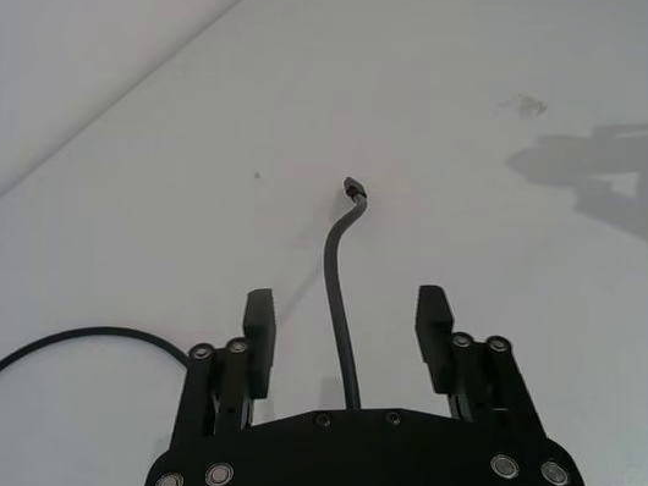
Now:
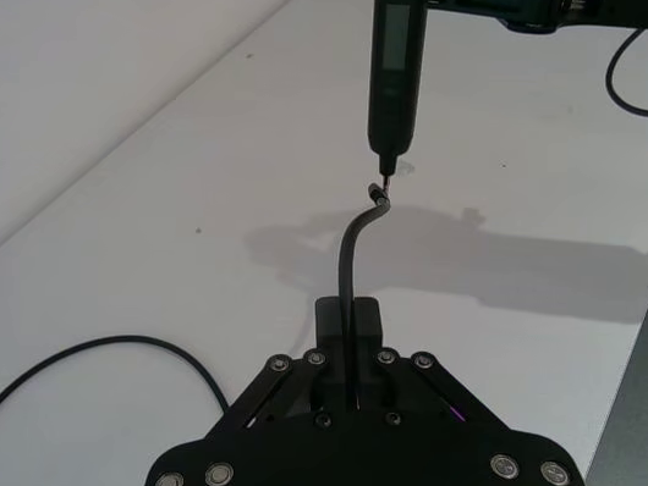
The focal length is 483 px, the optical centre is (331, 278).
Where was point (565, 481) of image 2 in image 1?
on the gripper
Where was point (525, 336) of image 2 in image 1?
out of view
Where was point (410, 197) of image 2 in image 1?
[531, 134]
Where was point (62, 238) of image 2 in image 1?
[97, 170]
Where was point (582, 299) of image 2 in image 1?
out of view
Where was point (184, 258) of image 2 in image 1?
[238, 199]
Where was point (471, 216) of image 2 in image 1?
[617, 162]
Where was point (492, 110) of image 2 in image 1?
[642, 23]
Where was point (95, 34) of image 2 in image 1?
out of view
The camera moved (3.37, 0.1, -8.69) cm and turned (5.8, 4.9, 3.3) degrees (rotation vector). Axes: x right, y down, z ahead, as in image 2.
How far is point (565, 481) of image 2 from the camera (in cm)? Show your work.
Match in image 1: it moves with the camera, so can't triangulate
Estimated depth: about 10.0 cm
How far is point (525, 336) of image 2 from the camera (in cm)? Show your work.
Match in image 1: out of view, so can't triangulate
Estimated depth: about 35.1 cm
